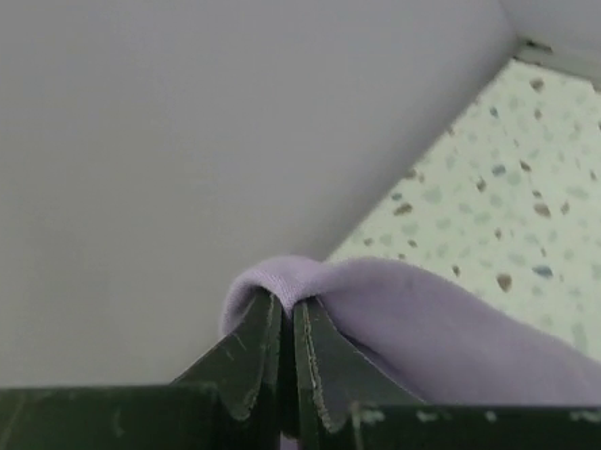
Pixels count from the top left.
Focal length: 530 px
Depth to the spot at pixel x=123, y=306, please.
634 millimeters or so.
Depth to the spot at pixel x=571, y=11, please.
595 millimeters or so.
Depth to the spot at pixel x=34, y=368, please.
616 millimeters or so.
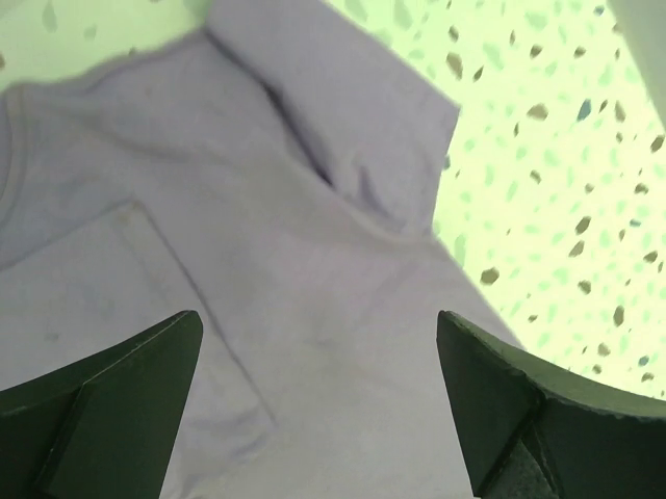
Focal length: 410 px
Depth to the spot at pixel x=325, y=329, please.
303 millimeters or so.
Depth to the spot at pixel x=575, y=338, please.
393 millimeters or so.
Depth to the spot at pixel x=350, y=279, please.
304 millimeters or so.
